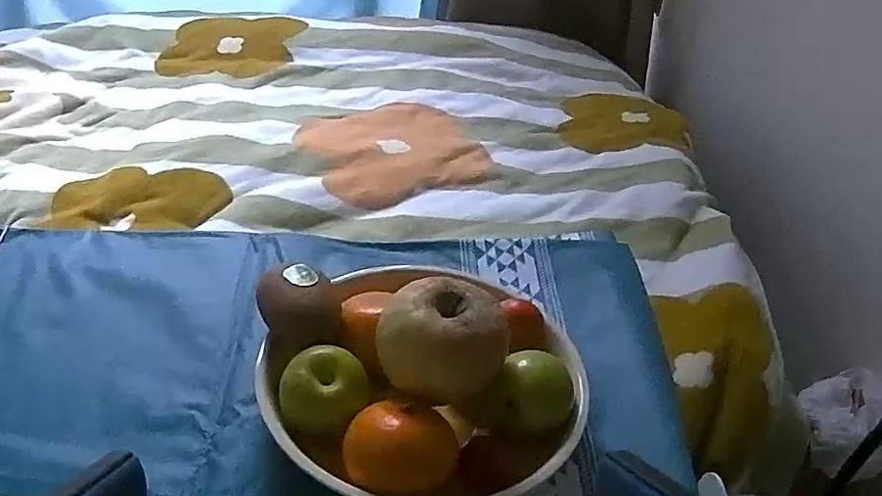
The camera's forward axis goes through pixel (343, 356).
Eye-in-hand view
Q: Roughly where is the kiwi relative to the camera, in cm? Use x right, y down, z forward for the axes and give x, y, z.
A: (-3.8, 1.0, 42.6)
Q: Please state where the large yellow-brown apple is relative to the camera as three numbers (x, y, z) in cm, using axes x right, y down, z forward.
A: (4.2, 2.7, 37.7)
